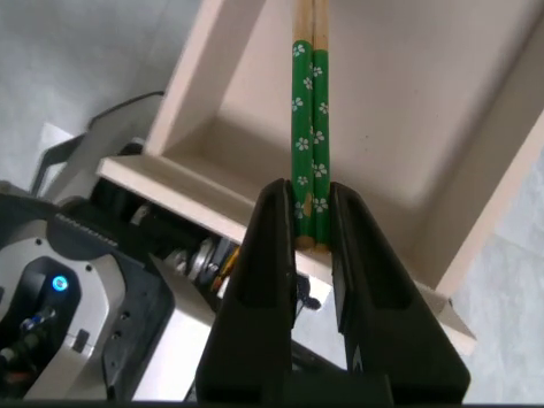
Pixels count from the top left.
- the surface at (167, 121) vs the open drawer located at (438, 107) closest: The surface at (167, 121)
- distance from camera to the surface at (543, 212): 0.79 metres
- estimated depth of the surface at (21, 102): 0.95 metres
- lens-to-surface at (514, 269) distance: 0.83 metres
